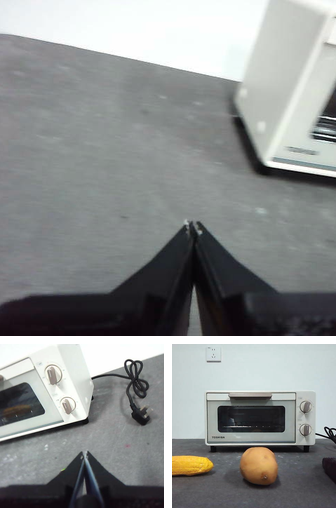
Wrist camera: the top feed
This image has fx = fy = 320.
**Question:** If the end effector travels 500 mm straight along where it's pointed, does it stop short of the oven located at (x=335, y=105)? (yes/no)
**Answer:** No.

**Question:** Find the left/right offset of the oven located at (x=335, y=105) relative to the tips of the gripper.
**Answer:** 15.5 cm to the right.

